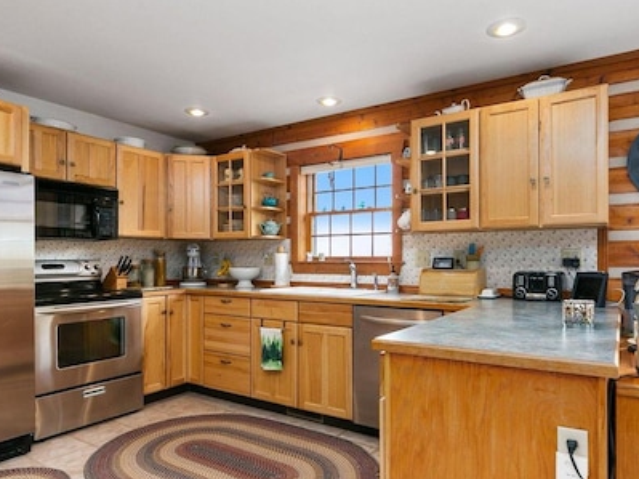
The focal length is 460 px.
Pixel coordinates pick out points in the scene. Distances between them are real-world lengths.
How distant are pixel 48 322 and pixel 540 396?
308 centimetres

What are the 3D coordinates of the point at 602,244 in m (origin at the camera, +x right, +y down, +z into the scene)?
(1.82, 0.04, 2.88)

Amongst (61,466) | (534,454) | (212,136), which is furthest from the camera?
(212,136)

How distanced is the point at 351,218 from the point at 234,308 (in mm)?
1316

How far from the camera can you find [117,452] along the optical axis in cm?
287

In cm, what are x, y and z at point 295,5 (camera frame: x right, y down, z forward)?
(-12, -118, 246)

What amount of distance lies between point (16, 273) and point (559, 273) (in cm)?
346

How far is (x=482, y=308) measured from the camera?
2572mm

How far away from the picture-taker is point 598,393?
121cm

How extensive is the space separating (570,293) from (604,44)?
1515mm

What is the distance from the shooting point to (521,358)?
4.23 ft

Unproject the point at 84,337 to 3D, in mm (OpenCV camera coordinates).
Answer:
(-1697, 720, 3350)

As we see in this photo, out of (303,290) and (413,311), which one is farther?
(303,290)

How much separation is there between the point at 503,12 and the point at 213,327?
10.3ft

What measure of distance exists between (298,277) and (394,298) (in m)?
1.48

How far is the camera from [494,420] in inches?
52.9

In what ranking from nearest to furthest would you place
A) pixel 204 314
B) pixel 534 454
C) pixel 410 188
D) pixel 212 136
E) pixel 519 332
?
pixel 534 454 → pixel 519 332 → pixel 410 188 → pixel 204 314 → pixel 212 136

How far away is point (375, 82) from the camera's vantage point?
3.45 metres

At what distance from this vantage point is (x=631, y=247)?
282 cm

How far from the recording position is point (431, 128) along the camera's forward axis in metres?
3.36

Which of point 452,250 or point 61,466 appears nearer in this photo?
point 61,466

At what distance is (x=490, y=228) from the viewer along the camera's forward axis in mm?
3069
